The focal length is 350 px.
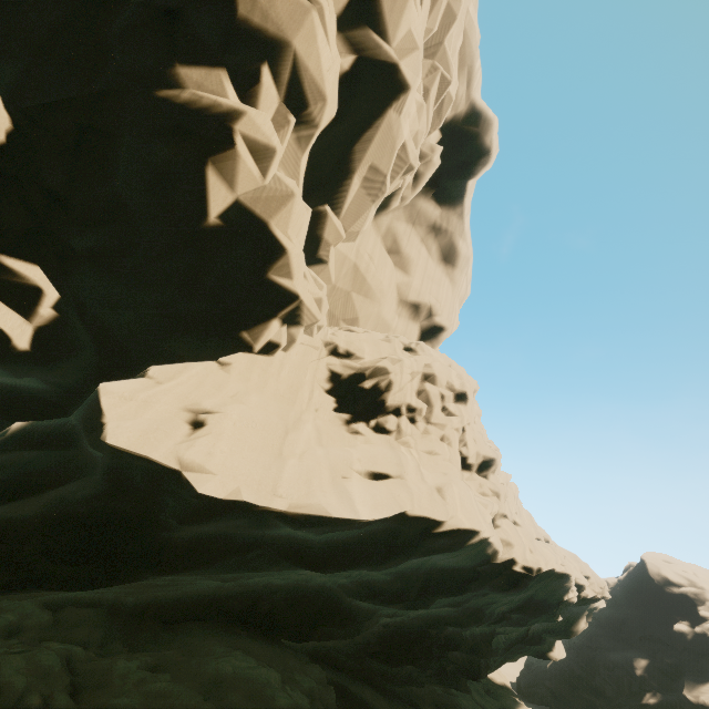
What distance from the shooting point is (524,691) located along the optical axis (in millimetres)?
50031

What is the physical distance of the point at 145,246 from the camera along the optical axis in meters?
9.51

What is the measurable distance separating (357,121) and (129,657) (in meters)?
19.0

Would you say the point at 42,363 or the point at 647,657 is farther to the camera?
the point at 647,657

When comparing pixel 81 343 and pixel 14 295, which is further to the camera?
pixel 81 343

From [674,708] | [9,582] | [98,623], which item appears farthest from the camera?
[674,708]

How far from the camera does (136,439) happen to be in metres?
5.55

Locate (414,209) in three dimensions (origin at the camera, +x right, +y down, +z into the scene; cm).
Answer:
(403, -965, 2366)

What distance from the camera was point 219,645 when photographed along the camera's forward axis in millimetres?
11586

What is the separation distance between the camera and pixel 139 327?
1039 cm

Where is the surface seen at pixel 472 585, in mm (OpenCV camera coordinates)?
(4017, 7865, 12070)

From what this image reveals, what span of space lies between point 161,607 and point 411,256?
2218cm

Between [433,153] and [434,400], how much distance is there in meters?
16.1

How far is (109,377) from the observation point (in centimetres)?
1063

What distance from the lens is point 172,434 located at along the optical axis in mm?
6121

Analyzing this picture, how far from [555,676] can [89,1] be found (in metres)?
73.5

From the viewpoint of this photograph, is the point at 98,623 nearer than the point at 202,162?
No

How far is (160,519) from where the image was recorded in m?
5.49

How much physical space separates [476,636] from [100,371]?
19.9m

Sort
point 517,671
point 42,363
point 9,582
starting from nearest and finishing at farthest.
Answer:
1. point 9,582
2. point 42,363
3. point 517,671

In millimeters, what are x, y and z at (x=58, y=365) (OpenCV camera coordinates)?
(-7621, 271, 9117)

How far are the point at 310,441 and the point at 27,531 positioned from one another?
5.12 m

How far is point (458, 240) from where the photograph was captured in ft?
89.0
